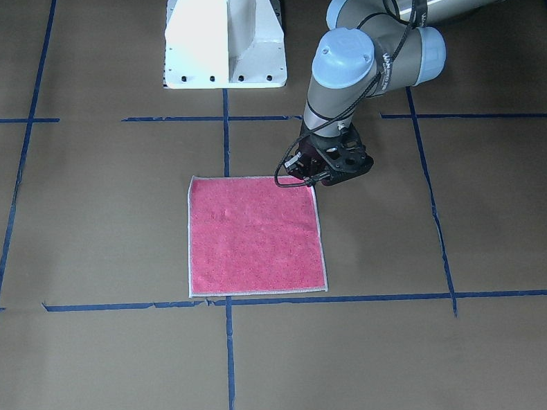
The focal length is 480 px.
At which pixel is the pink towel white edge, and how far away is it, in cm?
(248, 235), 88.6 cm
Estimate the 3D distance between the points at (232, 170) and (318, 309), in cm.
32.2
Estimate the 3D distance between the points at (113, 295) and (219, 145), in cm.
36.2
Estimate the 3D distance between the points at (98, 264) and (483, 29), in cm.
102.3
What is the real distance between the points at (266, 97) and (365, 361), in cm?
58.0
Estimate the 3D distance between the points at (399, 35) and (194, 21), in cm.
50.4
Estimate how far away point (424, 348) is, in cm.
81.6
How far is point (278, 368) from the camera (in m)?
0.790
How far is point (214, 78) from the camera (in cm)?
101.8
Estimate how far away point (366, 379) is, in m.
0.790
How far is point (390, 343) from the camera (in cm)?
81.6
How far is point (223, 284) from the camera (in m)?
0.845
